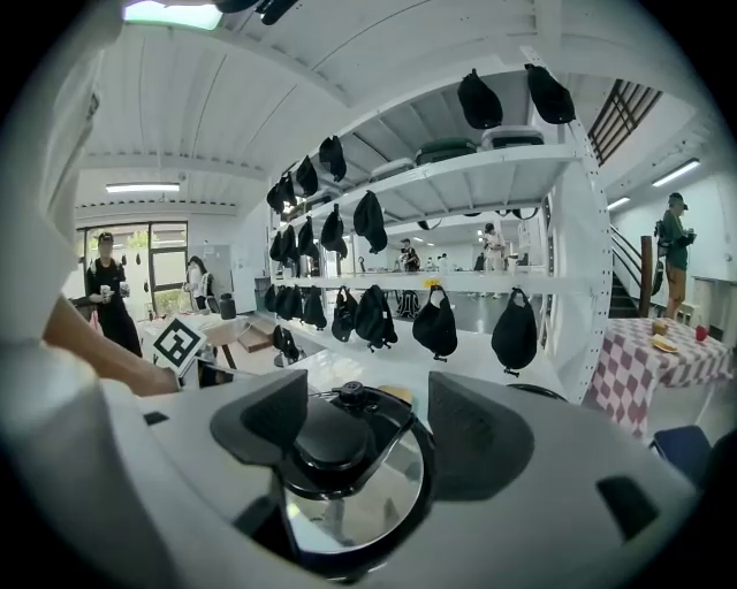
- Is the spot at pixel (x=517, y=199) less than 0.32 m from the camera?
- No
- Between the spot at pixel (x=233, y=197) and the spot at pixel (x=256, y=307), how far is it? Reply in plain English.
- The estimated distance from the spot at pixel (x=233, y=197) to the spot at pixel (x=256, y=307) is 2.657 m.
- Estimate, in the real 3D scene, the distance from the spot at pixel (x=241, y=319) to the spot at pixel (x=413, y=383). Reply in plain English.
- The estimated distance from the spot at pixel (x=413, y=383) to the spot at pixel (x=241, y=319) is 1.435 m.
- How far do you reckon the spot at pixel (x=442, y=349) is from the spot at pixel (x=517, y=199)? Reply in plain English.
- The Euclidean distance from the spot at pixel (x=442, y=349) to the spot at pixel (x=517, y=199) measures 0.929 m.
